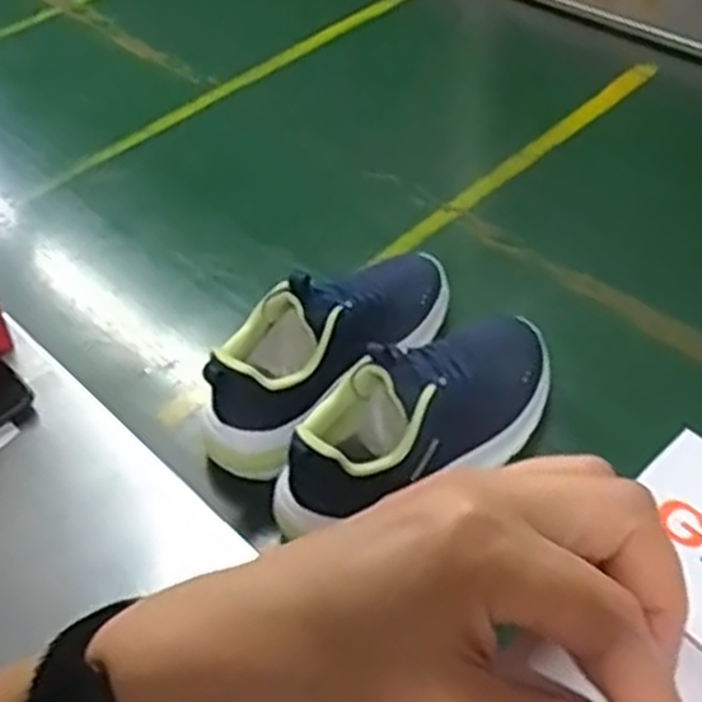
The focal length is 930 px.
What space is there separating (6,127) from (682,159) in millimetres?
793

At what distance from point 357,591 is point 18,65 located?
1096mm

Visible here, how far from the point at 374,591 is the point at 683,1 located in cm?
107.0

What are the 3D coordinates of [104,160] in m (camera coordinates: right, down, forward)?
(-0.270, -0.208, 0.998)

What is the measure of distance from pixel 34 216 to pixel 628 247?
0.687 metres

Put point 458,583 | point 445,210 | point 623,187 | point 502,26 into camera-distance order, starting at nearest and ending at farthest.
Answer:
point 458,583 → point 445,210 → point 623,187 → point 502,26

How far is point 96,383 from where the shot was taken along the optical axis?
764 mm

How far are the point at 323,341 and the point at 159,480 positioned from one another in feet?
0.587

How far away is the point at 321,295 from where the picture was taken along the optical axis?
0.681 meters

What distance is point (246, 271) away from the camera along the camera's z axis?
34.70 inches

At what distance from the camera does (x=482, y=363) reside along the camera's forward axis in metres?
0.701

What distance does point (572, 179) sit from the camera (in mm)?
1090

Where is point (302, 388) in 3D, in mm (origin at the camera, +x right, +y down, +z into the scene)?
(-35, 26, 662)

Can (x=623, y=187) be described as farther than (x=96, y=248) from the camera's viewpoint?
Yes

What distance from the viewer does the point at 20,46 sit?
1.189 m

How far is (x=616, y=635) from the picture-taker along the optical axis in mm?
240

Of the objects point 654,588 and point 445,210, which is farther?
point 445,210

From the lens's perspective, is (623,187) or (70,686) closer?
(70,686)

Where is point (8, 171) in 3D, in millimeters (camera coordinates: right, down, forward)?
(-379, -199, 1006)

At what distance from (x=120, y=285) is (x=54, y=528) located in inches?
9.91

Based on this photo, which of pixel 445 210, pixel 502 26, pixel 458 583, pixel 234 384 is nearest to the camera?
pixel 458 583

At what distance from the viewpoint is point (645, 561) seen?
10.17 inches

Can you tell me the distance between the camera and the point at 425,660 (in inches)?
9.51
